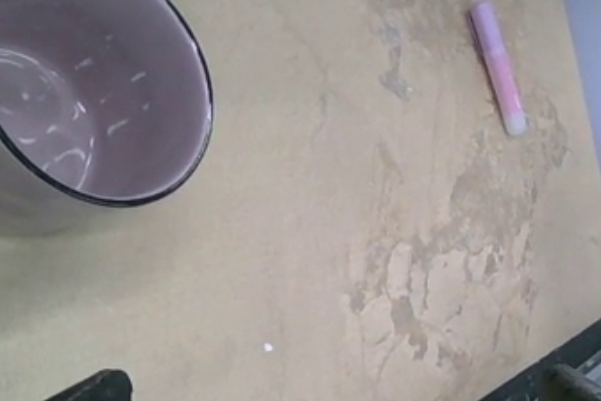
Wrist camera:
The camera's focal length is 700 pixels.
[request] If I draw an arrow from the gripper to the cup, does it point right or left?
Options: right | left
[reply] left
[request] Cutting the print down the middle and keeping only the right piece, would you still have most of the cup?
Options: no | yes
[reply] no
